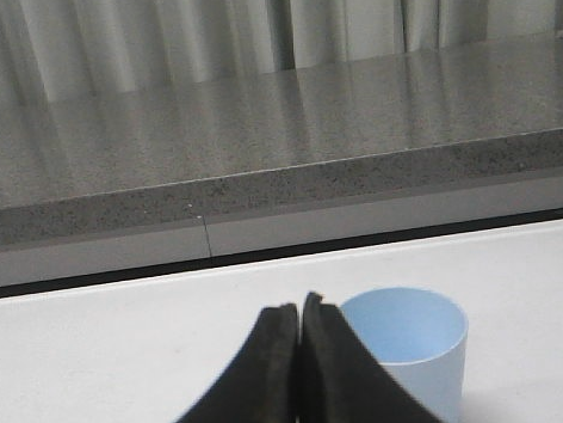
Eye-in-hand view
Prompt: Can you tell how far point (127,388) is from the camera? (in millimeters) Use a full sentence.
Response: The distance from the camera to point (127,388) is 440mm.

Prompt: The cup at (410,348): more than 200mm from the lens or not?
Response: yes

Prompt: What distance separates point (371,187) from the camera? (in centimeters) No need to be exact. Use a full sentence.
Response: From where the picture was taken, point (371,187) is about 57cm away.

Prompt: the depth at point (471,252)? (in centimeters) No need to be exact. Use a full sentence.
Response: Point (471,252) appears at a camera distance of 55cm.

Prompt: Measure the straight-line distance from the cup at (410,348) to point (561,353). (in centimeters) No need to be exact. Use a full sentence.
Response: In the real scene, the cup at (410,348) and point (561,353) are separated by 12cm, point to point.

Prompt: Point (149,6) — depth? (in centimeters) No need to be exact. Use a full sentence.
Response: From the viewpoint of this photo, point (149,6) is 114cm away.

